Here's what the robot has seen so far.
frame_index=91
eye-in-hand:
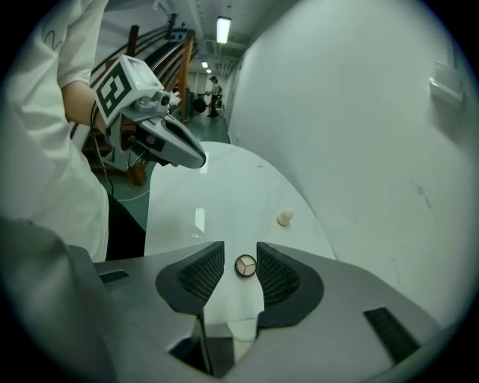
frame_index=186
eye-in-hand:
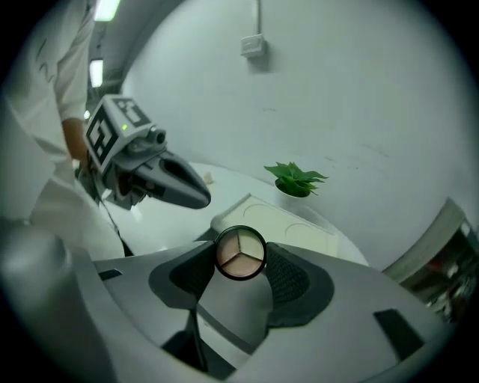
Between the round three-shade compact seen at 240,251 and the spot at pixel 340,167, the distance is 44.7 cm.
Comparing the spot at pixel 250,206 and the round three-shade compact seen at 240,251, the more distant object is the spot at pixel 250,206.
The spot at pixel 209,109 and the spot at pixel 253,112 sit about 26.1 cm from each other.
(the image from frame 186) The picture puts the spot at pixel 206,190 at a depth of 16.4 cm.
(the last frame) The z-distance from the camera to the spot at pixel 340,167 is 32.7 cm.
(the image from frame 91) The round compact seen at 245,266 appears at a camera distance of 21.9 cm.
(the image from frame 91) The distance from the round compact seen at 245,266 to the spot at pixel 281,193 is 29.9 cm.
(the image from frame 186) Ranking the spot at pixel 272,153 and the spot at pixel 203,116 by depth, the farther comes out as the spot at pixel 203,116.
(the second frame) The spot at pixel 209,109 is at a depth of 51.2 cm.
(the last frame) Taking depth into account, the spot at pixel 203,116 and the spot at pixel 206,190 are 58.7 cm apart.
